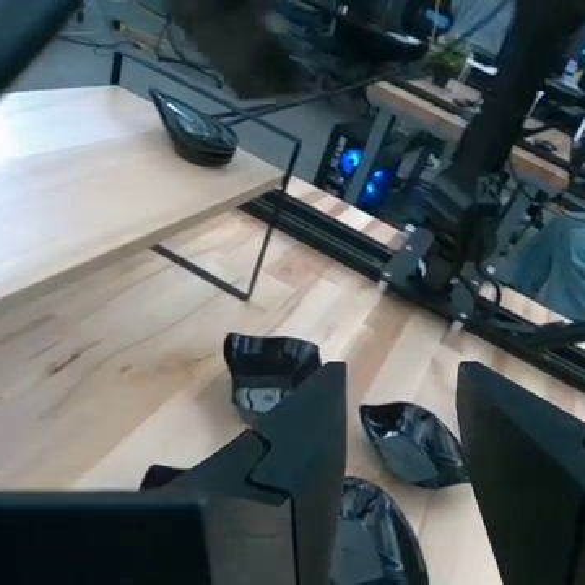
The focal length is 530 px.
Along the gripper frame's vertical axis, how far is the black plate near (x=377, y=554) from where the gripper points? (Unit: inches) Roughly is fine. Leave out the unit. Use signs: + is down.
9

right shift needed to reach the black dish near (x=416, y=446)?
yes

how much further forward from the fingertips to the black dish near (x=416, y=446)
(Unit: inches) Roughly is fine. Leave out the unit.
11

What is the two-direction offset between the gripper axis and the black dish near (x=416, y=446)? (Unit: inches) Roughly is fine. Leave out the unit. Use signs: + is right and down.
[2, 8]

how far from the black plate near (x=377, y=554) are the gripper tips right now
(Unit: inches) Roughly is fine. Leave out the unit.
11

